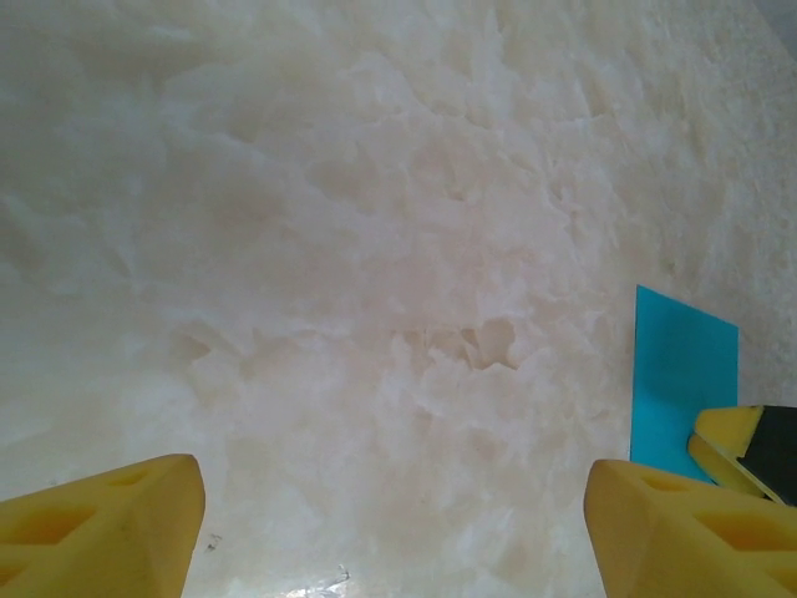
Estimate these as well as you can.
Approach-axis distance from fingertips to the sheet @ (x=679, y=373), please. Around 25.3 cm.
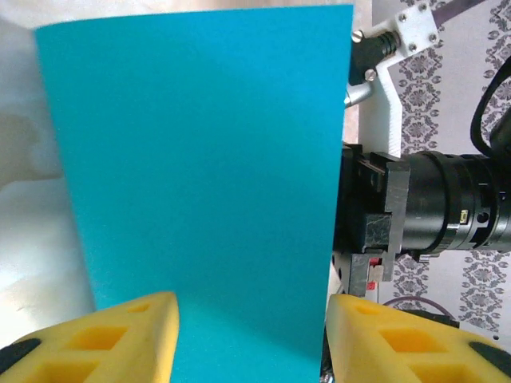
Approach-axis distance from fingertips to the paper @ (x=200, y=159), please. Around 1.5 cm.
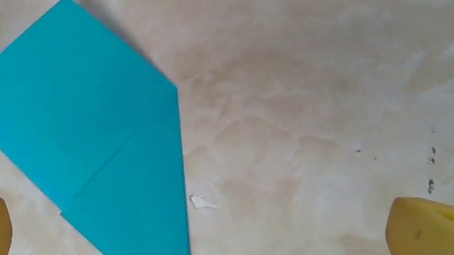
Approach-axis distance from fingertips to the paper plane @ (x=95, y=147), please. Around 11.3 cm.
